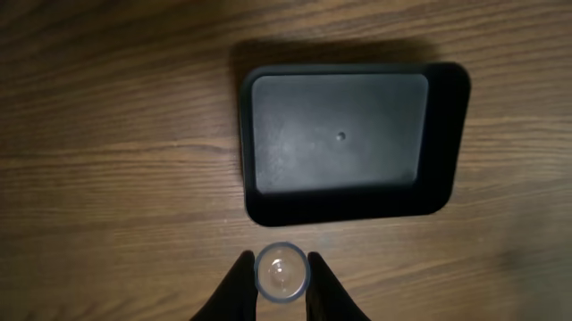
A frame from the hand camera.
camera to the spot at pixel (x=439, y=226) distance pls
about 0.320m
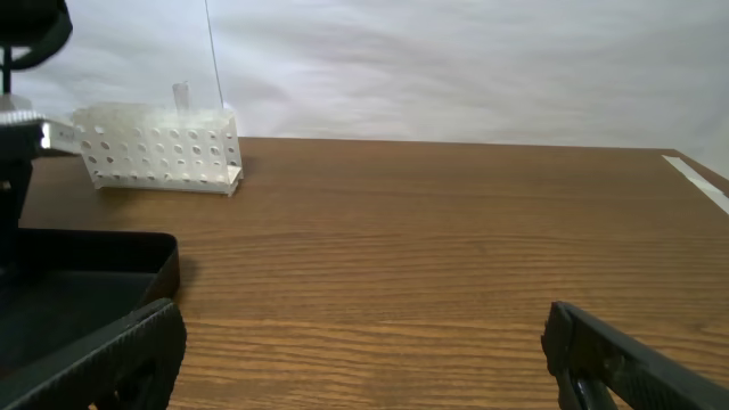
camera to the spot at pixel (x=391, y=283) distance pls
about 0.350m
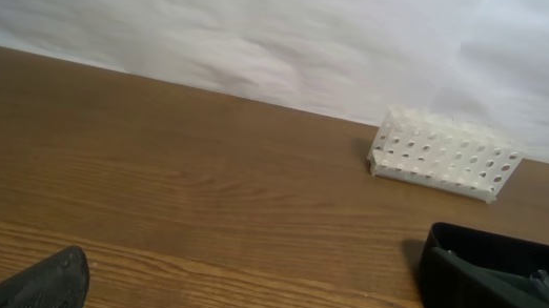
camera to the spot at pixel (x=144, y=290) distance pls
about 0.270m
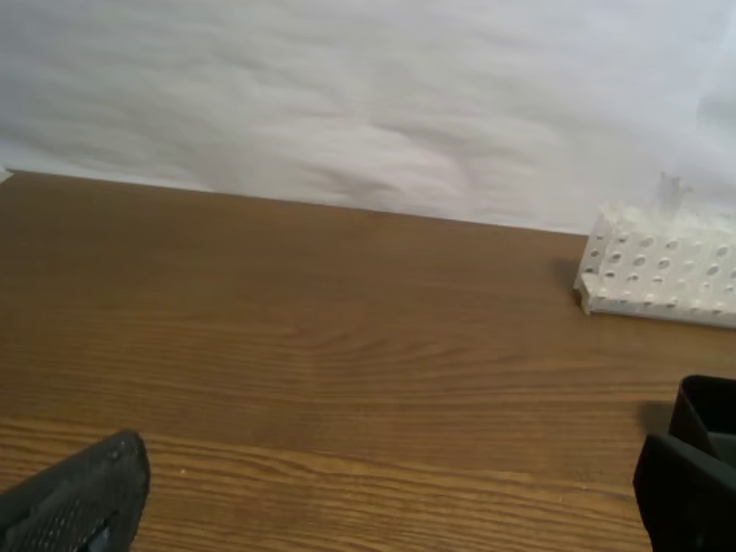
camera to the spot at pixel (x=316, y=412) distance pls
about 0.340m
